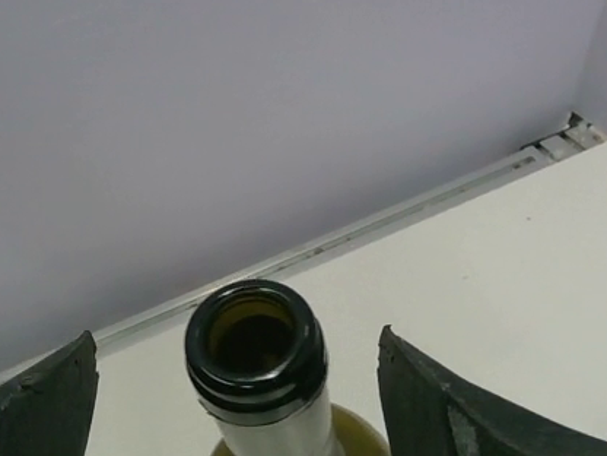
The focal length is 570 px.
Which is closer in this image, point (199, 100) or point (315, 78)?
point (199, 100)

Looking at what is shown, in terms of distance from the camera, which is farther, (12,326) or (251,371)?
(12,326)

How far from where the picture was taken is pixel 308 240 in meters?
0.562

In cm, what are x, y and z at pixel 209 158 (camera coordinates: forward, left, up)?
(45.0, 7.4, 5.4)

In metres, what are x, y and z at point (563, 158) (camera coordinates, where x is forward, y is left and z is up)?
(0.571, -0.247, 0.065)

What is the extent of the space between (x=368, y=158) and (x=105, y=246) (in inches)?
9.58

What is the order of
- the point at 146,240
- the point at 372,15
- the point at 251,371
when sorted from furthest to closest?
1. the point at 146,240
2. the point at 372,15
3. the point at 251,371

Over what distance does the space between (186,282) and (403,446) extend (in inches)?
16.64

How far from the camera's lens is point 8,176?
382 millimetres

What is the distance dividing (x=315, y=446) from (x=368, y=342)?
0.318m

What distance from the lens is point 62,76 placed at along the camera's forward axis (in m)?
0.358

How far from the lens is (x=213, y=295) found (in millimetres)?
115

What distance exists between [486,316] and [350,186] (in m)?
0.174

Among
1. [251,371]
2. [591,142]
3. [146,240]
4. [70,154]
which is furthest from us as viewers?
[591,142]

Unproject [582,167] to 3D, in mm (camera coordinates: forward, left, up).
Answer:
(543, -253, 54)

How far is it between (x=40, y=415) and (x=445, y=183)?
519 mm

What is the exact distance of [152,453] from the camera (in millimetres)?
390

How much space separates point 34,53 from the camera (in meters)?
0.341

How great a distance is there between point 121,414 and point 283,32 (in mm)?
302

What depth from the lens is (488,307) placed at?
450 millimetres

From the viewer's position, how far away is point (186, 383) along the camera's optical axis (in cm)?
42.7

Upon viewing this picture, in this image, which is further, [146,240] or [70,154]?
[146,240]

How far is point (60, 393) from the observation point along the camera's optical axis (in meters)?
0.115
